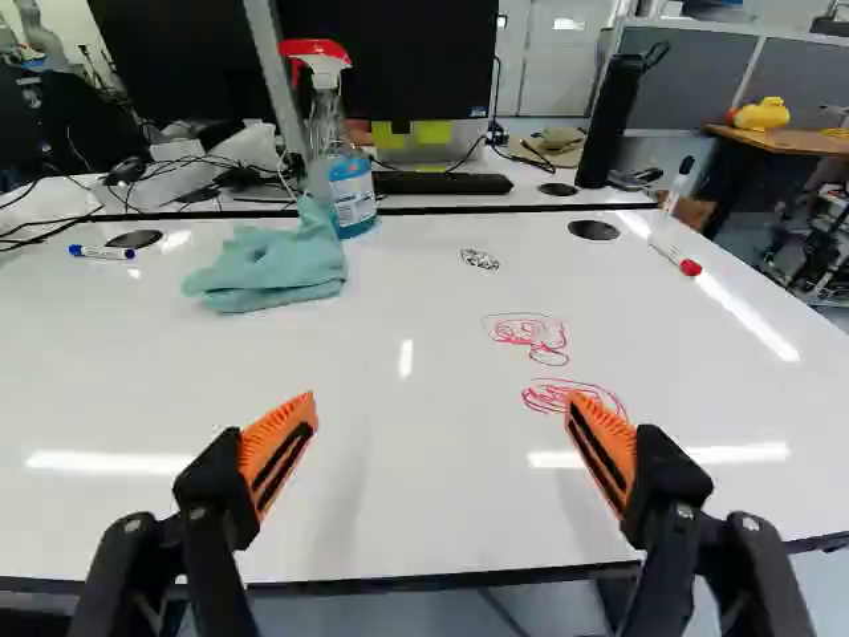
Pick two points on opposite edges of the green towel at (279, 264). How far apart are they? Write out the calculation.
Real size ~ 20.0 cm
Edges: (204, 299), (336, 238)
Apparent size = sqrt((336 - 204)**2 + (299 - 238)**2) = 145 px
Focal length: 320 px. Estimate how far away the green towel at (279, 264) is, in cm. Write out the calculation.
Distance from the camera = focal length * real size / apparent size = 320 * 20.0 / 145 = 44.1 cm
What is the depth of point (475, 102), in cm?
68.0
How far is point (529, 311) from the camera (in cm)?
39.6
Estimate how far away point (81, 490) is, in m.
0.222
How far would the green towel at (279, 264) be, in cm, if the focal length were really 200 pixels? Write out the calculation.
Distance from the camera = focal length * real size / apparent size = 200 * 20.0 / 145 = 27.6 cm
